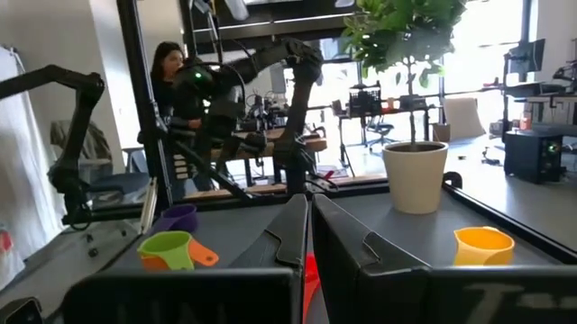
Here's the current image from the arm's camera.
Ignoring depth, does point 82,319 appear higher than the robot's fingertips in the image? No
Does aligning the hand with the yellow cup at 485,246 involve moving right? Yes
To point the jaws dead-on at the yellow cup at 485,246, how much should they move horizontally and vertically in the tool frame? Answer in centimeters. Right by 27.6 cm, then down by 20.8 cm
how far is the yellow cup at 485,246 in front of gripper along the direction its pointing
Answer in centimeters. Roughly 25.5 cm
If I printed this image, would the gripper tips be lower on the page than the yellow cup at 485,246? No
